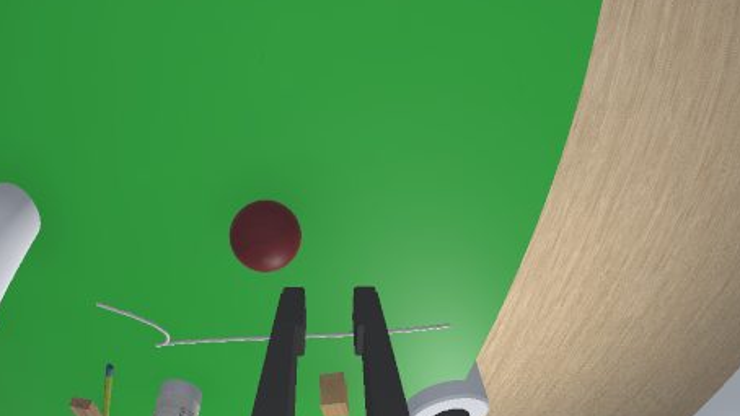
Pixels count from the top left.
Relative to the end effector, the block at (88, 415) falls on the left.
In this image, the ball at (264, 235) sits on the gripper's left.
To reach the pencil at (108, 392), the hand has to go left.
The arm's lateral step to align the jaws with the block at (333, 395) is 0.3 cm to the right.
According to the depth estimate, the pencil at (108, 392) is 37.0 cm from the camera.
